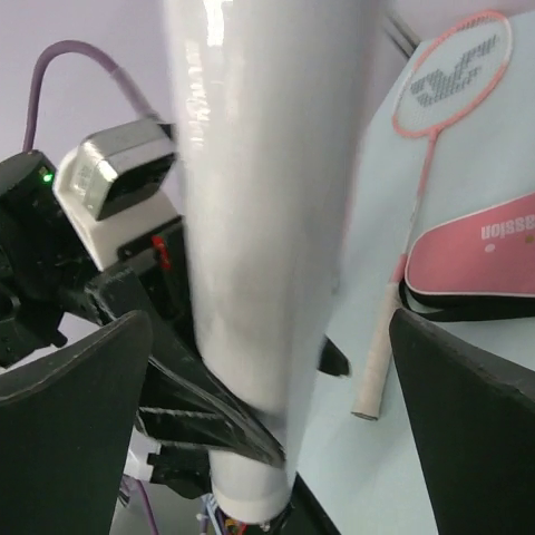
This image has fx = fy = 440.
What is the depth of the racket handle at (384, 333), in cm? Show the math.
Real size ≈ 16.0 cm
Opposite edges: (364, 418), (397, 284)
Size in the image = sqrt((397 - 364)^2 + (418 - 284)^2) = 138 px
Depth = focal length * real size / size in the image = 440 * 16.0 / 138 = 51.0 cm
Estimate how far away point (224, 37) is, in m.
0.119
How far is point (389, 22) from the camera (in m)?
0.816
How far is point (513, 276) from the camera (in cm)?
41.9
